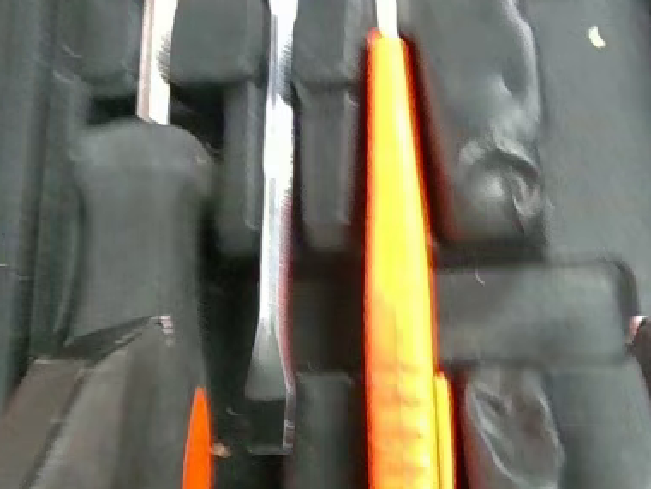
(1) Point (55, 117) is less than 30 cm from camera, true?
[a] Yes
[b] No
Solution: a
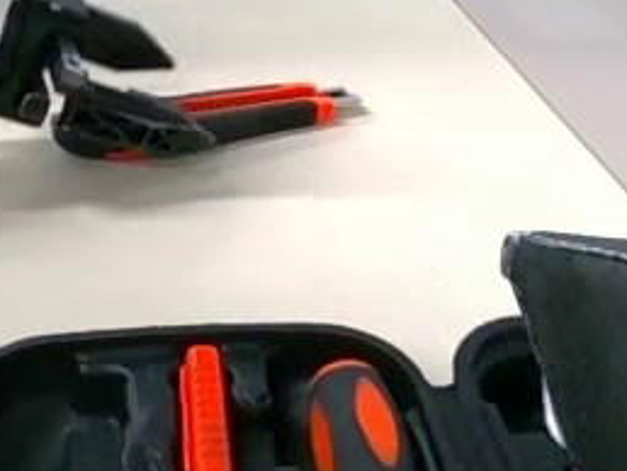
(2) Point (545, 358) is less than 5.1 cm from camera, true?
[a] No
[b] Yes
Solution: a
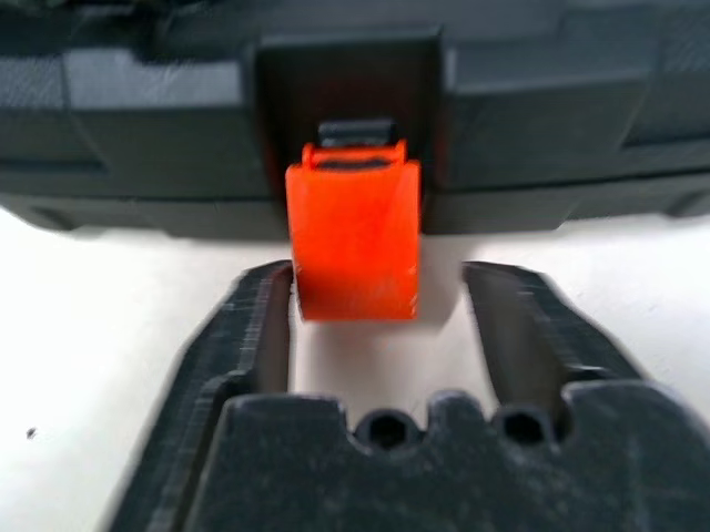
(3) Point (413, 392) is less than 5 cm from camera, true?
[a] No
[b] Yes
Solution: a
